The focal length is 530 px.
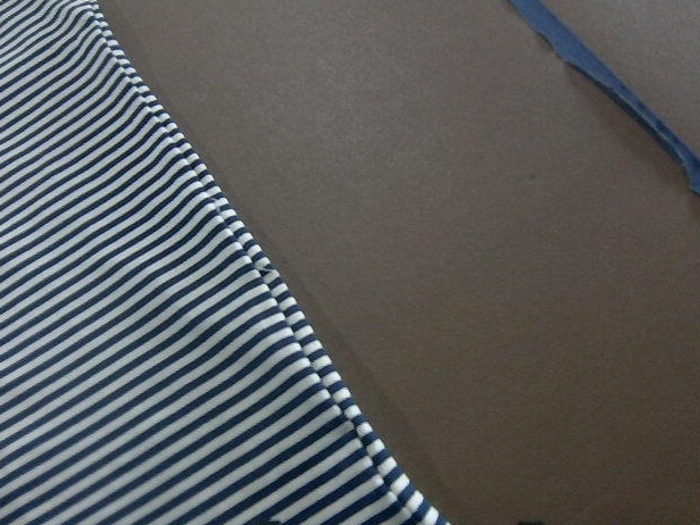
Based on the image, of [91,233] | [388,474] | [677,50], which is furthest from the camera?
[91,233]

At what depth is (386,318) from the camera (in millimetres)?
182

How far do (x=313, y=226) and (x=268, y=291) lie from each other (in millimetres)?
29

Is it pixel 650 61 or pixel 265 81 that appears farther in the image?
pixel 265 81

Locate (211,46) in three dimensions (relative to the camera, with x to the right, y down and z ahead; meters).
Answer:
(-0.061, -0.096, 0.233)

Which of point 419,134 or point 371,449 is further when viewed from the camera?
point 419,134

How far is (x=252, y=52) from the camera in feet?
0.746

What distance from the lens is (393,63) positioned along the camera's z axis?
21.2 cm

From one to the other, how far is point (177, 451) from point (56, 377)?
5.7cm

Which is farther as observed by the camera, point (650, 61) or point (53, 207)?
point (53, 207)

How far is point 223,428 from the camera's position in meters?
0.180

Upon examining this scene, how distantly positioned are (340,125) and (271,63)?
1.79 inches

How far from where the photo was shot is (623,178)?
0.181 meters

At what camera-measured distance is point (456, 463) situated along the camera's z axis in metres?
0.164

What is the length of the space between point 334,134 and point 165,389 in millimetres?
115

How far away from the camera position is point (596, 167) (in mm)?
184

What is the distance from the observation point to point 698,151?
0.585ft

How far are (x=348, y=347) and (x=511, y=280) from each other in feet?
0.198

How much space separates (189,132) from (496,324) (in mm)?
146

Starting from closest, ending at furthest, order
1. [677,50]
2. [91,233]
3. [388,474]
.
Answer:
[388,474]
[677,50]
[91,233]

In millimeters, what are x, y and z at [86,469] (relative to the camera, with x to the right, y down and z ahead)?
(-91, 72, 184)

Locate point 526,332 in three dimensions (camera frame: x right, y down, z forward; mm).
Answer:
(58, 23, 172)

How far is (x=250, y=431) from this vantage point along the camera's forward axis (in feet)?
0.583
